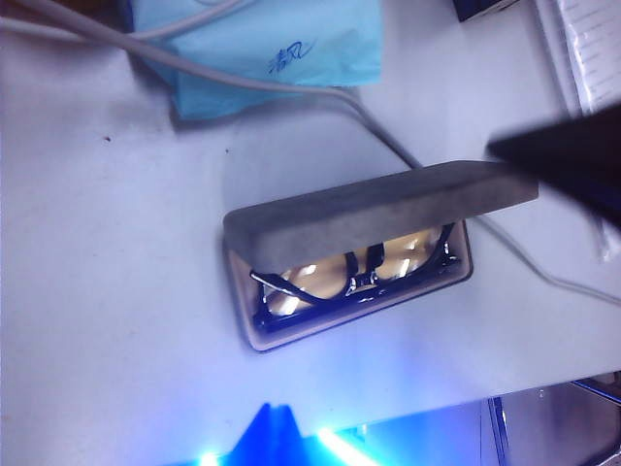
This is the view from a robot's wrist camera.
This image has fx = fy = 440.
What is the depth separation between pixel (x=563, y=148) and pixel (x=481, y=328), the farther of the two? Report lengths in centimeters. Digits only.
16.1
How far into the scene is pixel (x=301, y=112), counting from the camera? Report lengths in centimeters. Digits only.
26.3
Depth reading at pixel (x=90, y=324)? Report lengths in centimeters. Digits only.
22.2
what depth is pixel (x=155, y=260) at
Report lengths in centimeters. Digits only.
23.3
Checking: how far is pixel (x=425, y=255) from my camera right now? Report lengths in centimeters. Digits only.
28.9
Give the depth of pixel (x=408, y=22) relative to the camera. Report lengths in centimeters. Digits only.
29.2
